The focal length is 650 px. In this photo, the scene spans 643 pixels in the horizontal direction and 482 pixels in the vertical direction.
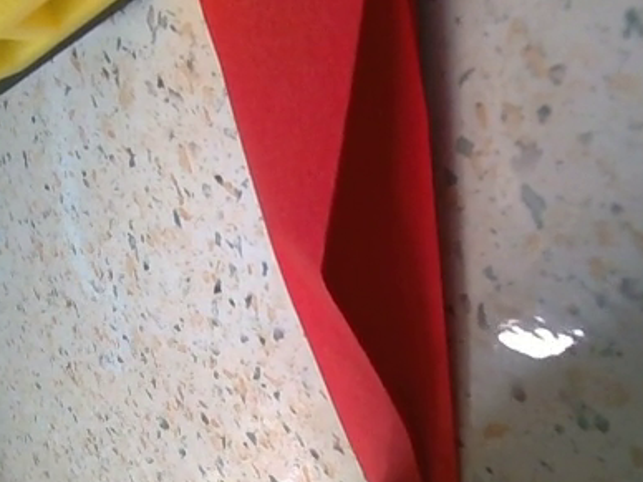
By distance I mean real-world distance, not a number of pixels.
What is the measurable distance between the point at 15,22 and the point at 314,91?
3.9 centimetres

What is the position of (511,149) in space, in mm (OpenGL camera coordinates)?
(19, 9, -64)

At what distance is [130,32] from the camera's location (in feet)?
0.386

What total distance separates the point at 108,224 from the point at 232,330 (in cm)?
4.6

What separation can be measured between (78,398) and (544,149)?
16.4 cm

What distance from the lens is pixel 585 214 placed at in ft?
0.195

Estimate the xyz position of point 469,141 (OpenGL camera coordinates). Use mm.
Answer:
(16, 10, -68)

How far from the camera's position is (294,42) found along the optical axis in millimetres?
81

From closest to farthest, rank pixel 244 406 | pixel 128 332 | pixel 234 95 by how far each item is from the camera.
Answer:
pixel 234 95
pixel 244 406
pixel 128 332

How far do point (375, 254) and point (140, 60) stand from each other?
0.206ft

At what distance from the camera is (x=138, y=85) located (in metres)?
0.120

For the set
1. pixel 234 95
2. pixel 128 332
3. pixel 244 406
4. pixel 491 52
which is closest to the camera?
pixel 491 52

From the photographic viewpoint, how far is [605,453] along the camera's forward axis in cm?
6.2

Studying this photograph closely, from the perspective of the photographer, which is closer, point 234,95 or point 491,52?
point 491,52

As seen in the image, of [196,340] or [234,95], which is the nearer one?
[234,95]

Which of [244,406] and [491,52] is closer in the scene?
[491,52]

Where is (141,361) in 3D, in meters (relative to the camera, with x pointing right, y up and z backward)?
(-0.040, -0.027, -0.147)

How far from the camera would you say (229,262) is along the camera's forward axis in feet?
0.360

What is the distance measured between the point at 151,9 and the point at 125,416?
100mm

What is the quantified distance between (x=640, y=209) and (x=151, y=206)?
0.093m

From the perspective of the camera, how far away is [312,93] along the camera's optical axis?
0.080 m

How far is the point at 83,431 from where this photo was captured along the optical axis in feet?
0.633

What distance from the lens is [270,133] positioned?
3.49 inches
